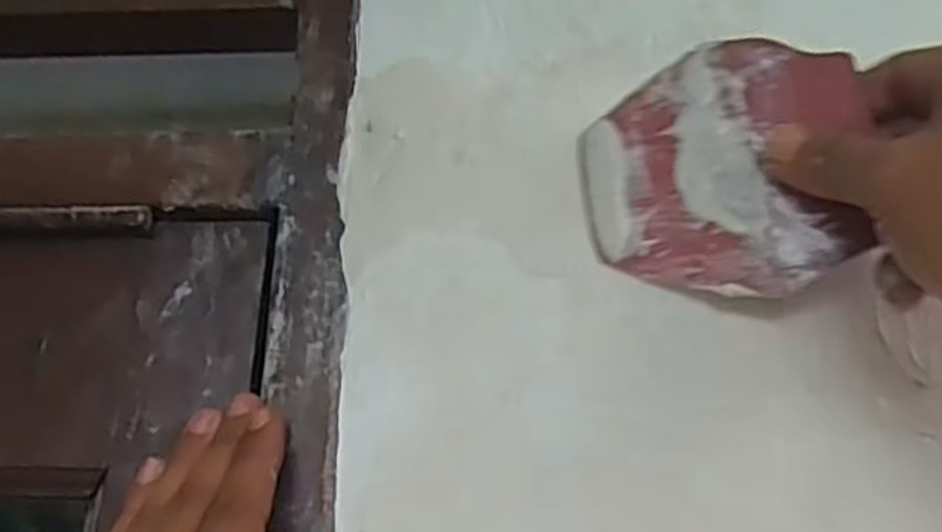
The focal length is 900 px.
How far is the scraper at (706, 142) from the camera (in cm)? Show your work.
Edges: (585, 130), (865, 128)
Real size ≈ 10.2 cm
Size in the image = sqrt((865 - 585)^2 + (130 - 128)^2) = 280 px
Depth = focal length * real size / size in the image = 900 * 10.2 / 280 = 32.8 cm
